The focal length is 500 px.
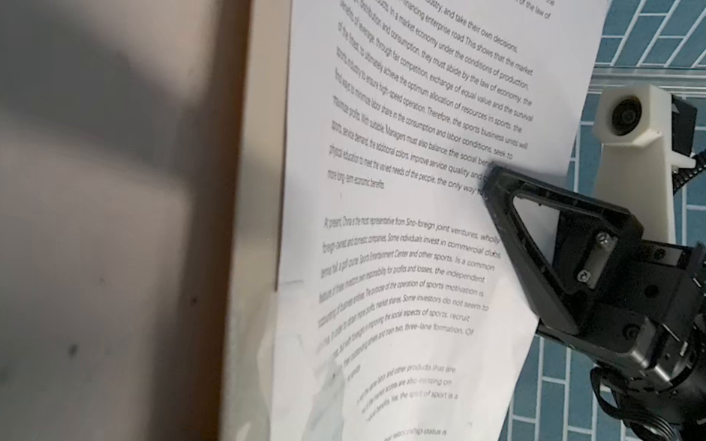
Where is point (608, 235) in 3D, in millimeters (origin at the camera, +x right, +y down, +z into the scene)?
(116, 6, 225)

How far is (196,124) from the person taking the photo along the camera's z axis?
0.087 meters

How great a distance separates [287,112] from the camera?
0.364ft

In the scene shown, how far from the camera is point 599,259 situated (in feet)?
0.737

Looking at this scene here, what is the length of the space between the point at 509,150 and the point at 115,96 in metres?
0.186

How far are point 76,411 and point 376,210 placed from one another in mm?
115

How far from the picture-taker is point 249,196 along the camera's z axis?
0.326 feet

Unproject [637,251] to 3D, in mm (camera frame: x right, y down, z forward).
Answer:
(130, 13, 227)

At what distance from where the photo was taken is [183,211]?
0.086m

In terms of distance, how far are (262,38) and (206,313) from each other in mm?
50

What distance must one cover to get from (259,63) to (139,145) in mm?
33

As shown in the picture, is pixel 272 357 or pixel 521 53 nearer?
pixel 272 357

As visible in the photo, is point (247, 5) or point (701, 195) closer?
point (247, 5)

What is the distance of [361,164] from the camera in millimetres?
158

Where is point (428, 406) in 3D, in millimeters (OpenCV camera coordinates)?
(33, 75, 227)

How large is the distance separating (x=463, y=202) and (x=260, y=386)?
0.419 feet

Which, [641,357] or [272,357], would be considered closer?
[272,357]

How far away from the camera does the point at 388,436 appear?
212mm

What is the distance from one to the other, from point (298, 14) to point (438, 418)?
18.4cm

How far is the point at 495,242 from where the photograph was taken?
22.9cm

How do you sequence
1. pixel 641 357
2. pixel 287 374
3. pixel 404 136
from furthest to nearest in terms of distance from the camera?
pixel 641 357 → pixel 404 136 → pixel 287 374

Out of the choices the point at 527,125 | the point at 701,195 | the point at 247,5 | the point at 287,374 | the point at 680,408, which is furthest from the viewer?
the point at 701,195

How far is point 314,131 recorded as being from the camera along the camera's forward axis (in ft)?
0.414
